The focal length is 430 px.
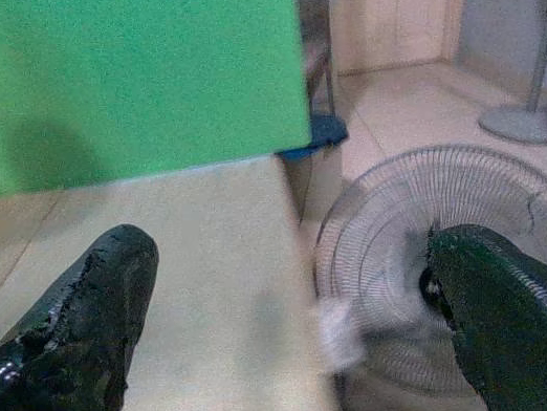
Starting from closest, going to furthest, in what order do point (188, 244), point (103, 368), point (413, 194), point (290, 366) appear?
point (103, 368), point (290, 366), point (188, 244), point (413, 194)

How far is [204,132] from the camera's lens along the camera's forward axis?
1.505ft

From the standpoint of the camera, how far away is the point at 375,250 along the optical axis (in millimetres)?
836

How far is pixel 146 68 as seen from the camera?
1.370 ft

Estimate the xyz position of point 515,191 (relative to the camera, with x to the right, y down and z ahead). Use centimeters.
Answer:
(44.0, -2.6, 78.7)

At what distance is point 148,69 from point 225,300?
24.3 centimetres

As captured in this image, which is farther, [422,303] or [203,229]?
[422,303]

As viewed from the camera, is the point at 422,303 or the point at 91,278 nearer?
the point at 91,278

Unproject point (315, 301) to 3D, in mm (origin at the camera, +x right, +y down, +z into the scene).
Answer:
(30, 70, 312)

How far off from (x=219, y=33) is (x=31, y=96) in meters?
0.205

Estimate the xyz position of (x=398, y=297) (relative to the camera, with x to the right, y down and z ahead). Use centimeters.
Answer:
(24.1, 17.8, 83.3)

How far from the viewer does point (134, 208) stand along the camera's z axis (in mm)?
448

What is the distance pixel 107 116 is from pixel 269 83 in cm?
17.4

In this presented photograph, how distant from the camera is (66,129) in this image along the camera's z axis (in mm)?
452

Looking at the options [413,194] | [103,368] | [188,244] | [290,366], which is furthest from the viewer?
[413,194]

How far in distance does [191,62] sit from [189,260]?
19.4cm

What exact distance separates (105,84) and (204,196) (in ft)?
0.494

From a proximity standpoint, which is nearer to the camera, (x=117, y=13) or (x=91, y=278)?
(x=91, y=278)

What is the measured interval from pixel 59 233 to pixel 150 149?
128mm

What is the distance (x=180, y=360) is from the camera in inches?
11.18

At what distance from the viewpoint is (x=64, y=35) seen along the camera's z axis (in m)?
0.398

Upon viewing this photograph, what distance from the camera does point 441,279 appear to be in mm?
99

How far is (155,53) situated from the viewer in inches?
16.15
